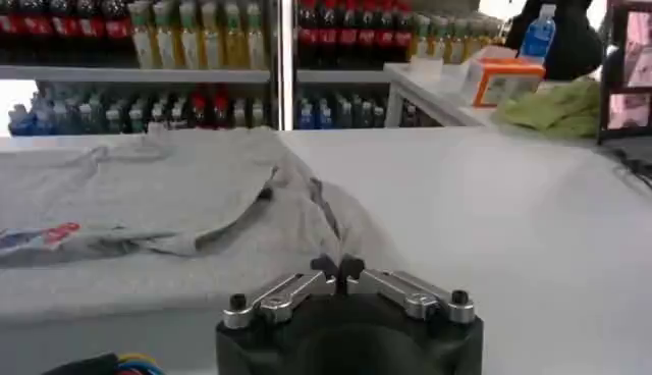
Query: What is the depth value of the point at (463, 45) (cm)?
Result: 131.0 cm
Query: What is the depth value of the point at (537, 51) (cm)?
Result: 83.3 cm
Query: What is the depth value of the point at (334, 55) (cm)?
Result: 124.9 cm
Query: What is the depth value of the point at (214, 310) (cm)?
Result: 24.2 cm
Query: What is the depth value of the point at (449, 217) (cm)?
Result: 36.3 cm
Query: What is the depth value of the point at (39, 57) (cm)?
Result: 105.8 cm
